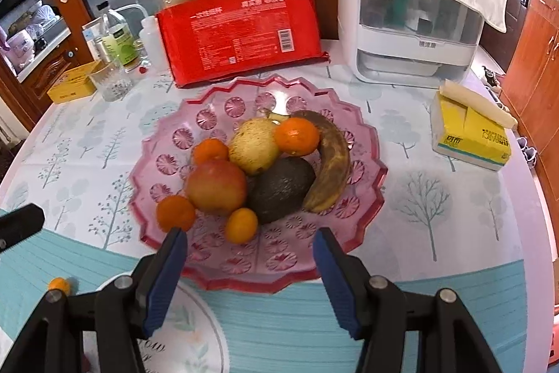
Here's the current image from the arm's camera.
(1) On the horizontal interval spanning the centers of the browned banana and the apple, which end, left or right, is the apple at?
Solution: left
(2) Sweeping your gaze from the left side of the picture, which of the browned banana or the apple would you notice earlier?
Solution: the apple
